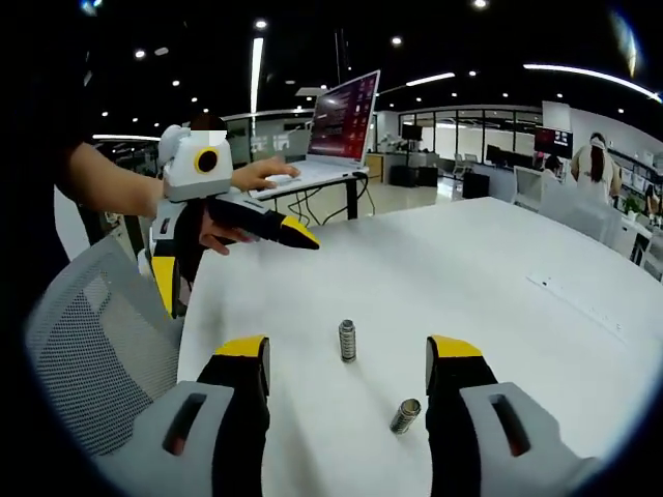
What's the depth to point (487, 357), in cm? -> 18.7
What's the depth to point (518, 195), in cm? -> 179.2
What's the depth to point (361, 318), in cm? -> 27.5
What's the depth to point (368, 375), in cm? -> 19.5
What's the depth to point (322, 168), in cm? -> 53.3
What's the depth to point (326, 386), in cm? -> 18.5
